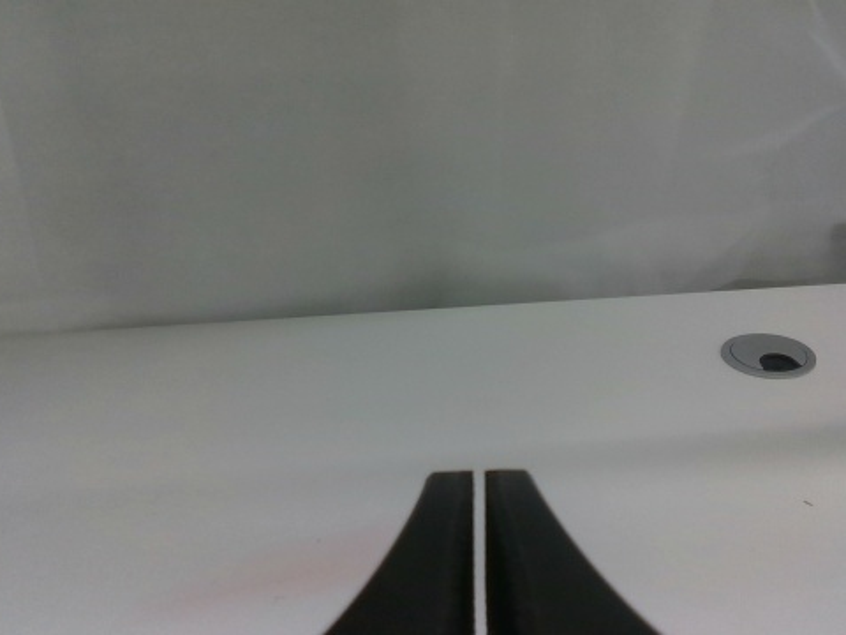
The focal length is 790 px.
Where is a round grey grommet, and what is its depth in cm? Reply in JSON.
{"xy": [767, 355], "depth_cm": 50.8}
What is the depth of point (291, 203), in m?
0.578
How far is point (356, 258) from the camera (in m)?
0.603
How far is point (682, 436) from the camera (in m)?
0.435
